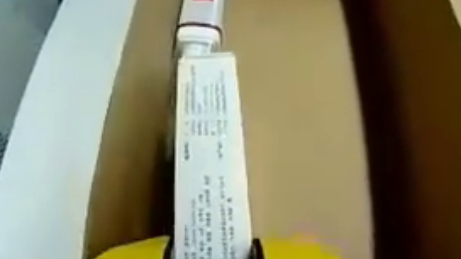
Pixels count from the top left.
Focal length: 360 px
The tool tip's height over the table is 6.0 cm.
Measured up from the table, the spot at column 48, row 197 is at 0.0 cm.
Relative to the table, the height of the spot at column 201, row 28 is 3.1 cm.
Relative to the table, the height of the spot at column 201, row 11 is 3.1 cm.
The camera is 19.8 cm above the table.
